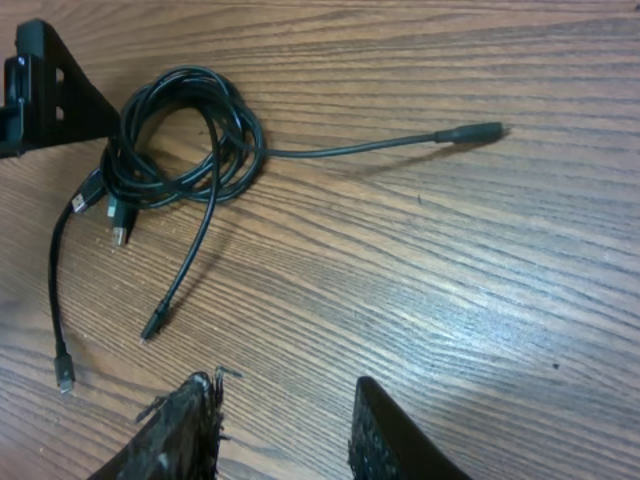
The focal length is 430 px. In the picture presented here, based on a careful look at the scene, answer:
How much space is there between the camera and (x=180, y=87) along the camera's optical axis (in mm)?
320

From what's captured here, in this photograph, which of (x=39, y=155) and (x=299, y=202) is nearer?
(x=299, y=202)

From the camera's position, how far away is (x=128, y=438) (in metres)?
0.270

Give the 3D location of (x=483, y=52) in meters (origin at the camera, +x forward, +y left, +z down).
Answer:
(0.261, -0.096, -0.111)

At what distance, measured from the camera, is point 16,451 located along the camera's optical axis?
0.975 feet

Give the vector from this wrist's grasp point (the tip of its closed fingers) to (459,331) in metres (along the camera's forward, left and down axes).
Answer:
(0.130, -0.077, 0.012)

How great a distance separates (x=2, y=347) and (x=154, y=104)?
0.230 m

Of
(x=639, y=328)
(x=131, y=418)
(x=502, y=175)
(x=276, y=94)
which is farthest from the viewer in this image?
(x=276, y=94)

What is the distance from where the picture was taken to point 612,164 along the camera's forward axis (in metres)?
0.222

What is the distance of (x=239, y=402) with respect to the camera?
253 millimetres

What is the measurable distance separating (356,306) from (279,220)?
0.075 metres

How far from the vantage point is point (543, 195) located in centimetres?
22.9

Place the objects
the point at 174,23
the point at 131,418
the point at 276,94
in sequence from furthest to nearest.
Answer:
the point at 174,23 > the point at 276,94 > the point at 131,418

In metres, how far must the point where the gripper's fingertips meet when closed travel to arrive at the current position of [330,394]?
0.151

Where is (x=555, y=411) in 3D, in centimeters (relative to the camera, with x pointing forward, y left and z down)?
(20.3, -10.6, 7.8)

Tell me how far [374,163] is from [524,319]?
0.390 feet

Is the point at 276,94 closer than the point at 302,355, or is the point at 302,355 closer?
the point at 302,355

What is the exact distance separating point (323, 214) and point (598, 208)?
142mm

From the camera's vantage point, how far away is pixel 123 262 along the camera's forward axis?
1.021 ft

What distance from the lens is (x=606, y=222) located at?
8.52 inches

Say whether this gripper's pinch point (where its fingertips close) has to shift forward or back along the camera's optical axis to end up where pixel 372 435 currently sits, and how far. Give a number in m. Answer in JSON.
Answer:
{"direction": "back", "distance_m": 0.020}

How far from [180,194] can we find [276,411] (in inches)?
6.23

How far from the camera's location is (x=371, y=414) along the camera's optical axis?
76 millimetres

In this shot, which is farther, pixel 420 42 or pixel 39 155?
pixel 39 155

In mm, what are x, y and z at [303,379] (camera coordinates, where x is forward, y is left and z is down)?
(244, 10, 79)

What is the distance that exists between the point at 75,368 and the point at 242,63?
0.843 feet

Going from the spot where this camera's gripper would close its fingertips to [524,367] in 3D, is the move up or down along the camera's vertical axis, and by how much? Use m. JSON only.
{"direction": "down", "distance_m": 0.026}
